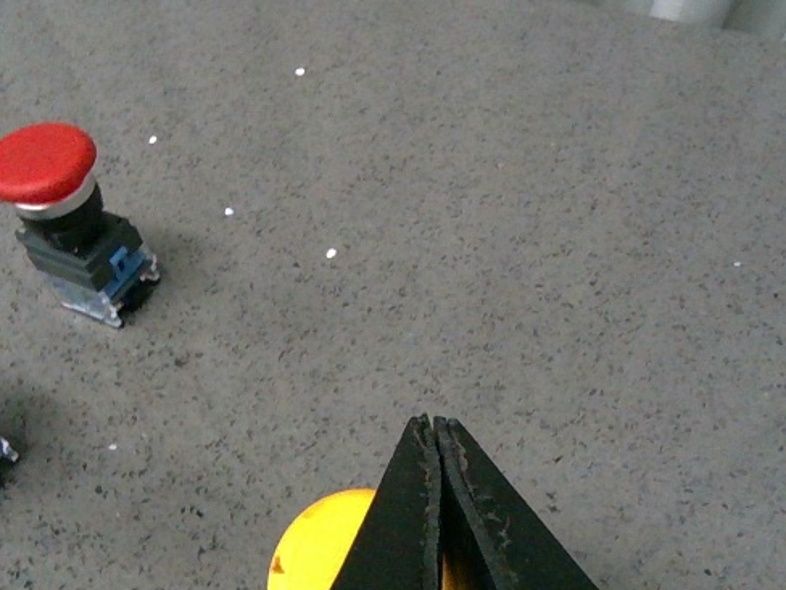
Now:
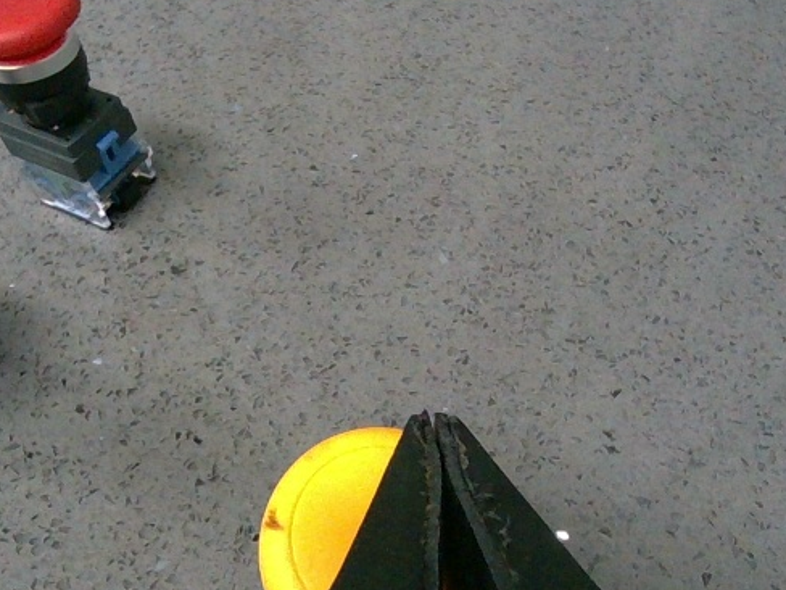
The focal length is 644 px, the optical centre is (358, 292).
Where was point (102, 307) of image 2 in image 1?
[115, 397]
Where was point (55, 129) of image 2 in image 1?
[75, 251]
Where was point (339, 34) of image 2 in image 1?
[317, 140]
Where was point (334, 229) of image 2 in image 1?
[314, 321]
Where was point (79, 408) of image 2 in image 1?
[98, 489]
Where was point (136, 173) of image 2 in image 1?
[143, 277]
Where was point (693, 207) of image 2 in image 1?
[627, 287]
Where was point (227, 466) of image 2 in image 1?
[225, 536]
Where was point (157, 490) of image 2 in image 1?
[165, 559]
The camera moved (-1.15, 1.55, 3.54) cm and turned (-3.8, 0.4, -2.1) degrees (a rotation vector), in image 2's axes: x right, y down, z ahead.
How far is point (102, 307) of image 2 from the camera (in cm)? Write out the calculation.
Same point in image 1: (115, 397)
Lens distortion: small
Corrected for the turn = (115, 397) rotated by (3.8, -0.4, 2.1) degrees = (109, 345)
Parallax in y = 345 − 307 = 38 px
Pixels from centre = 345 − 292 = 53 px
Depth = (focal length × move down − pixels from centre × move ahead) ÷ parallax = (644 × 1.55 − 53 × 3.54) ÷ 38 = (998.2 − 187.62) ÷ 38 = 810.58 ÷ 38 = 21.3 cm
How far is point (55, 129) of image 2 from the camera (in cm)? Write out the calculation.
Same point in image 1: (75, 251)
Lens distortion: small
Corrected for the turn = (75, 251) rotated by (3.8, -0.4, 2.1) degrees = (70, 197)
Parallax in y = 197 − 129 = 68 px
Pixels from centre = 197 − 292 = -95 px
Depth = (focal length × move down − pixels from centre × move ahead) ÷ parallax = (644 × 1.55 − (-95) × 3.54) ÷ 68 = (998.2 − (-336.3)) ÷ 68 = 1334.5 ÷ 68 = 19.6 cm
